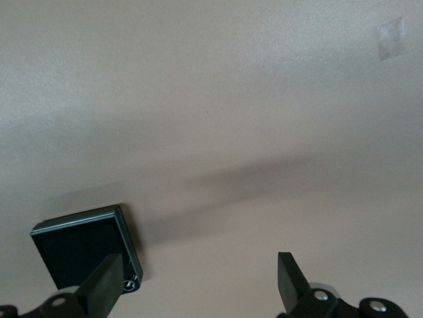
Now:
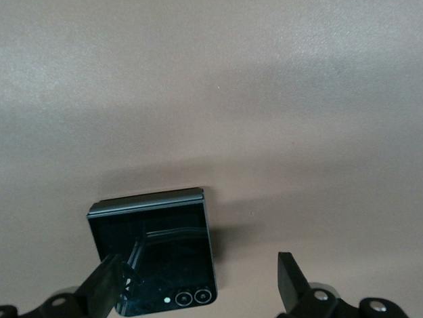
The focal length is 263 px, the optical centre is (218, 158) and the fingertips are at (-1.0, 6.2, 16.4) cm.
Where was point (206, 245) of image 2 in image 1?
[123, 246]
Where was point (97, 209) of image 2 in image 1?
[38, 228]
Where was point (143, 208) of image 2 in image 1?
[72, 224]
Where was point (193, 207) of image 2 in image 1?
[108, 221]
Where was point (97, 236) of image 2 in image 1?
[40, 248]
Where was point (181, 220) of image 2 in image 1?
[101, 230]
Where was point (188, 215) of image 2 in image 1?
[105, 226]
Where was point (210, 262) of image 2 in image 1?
[129, 259]
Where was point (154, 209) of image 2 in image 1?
[79, 224]
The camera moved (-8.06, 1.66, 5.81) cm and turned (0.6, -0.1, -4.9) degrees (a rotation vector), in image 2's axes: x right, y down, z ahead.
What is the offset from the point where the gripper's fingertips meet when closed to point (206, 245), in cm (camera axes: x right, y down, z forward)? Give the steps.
In image 1: (123, 246)
Lens distortion: small
Corrected for the turn = (123, 246) rotated by (-0.6, 0.1, 4.9) degrees = (116, 241)
Disparity in x = 116 − 206 = -90 px
Pixels from centre = 116 − 218 = -102 px
Depth = (focal length × move right − pixels from centre × move ahead) ÷ disparity = (263 × (-8.06) − (-102) × 5.81) ÷ (-90) = (-2119.78 − (-592.62)) ÷ (-90) = -1527.16 ÷ (-90) = 17.0 cm
Right of the camera = (x − centre x) × depth ÷ focal length = (206 − 218) × 17.0 ÷ 263 = -0.8 cm
Down from the camera = (y − centre y) × depth ÷ focal length = (245 − 158) × 17.0 ÷ 263 = 5.6 cm
Offset = (right, down, depth) − fingertips = (-0.8, 5.6, 17.0) − (-1.0, 6.2, 16.4) = (0.2, -0.6, 0.6) cm
Is that point where the fingertips would close? maybe
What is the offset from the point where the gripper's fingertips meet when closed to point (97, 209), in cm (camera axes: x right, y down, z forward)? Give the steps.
In image 1: (38, 228)
Lens distortion: small
Corrected for the turn = (38, 228) rotated by (-0.6, 0.1, 4.9) degrees = (33, 215)
Disparity in x = 33 − 97 = -64 px
Pixels from centre = 33 − 218 = -185 px
Depth = (focal length × move right − pixels from centre × move ahead) ÷ disparity = (263 × (-8.06) − (-185) × 5.81) ÷ (-64) = (-2119.78 − (-1074.85)) ÷ (-64) = -1044.93 ÷ (-64) = 16.3 cm
Right of the camera = (x − centre x) × depth ÷ focal length = (97 − 218) × 16.3 ÷ 263 = -7.5 cm
Down from the camera = (y − centre y) × depth ÷ focal length = (209 − 158) × 16.3 ÷ 263 = 3.2 cm
Offset = (right, down, depth) − fingertips = (-7.5, 3.2, 16.3) − (-1.0, 6.2, 16.4) = (-6.5, -3.0, -0.1) cm
Is that point where the fingertips would close? no
